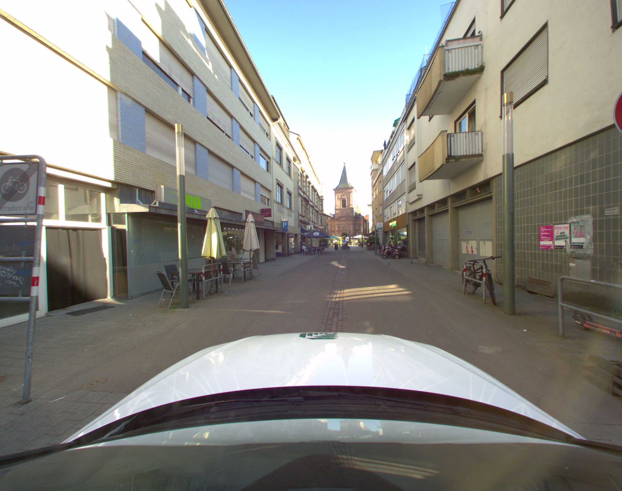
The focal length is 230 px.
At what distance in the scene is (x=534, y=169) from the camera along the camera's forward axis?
6356mm

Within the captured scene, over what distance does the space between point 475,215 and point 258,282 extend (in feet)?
31.6

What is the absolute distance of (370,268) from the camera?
44.3 ft

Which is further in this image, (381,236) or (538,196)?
(381,236)

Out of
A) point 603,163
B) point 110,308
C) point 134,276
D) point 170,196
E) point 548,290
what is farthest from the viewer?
point 170,196

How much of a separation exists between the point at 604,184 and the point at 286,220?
2004 centimetres

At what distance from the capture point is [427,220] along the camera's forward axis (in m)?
15.1

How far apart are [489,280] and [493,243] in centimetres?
340

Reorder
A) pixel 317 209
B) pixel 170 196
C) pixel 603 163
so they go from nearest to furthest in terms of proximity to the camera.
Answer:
1. pixel 603 163
2. pixel 170 196
3. pixel 317 209

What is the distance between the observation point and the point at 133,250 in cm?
676

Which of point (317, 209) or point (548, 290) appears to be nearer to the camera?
point (548, 290)

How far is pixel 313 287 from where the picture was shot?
795cm

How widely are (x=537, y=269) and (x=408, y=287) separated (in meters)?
3.35

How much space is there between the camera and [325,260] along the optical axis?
65.0 feet

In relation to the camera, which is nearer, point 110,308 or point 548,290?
point 110,308

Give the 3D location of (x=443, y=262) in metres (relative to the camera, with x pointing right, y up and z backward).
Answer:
(7.49, -1.06, -13.64)

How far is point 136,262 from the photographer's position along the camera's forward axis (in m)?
6.84

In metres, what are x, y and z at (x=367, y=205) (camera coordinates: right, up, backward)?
(17.57, 12.86, -77.72)

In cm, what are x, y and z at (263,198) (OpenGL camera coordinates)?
(-436, 384, -1968)

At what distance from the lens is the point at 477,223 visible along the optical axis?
999cm

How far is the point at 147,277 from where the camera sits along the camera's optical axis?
721cm

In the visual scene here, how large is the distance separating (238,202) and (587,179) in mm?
13422

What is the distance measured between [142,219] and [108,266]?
1.57 metres
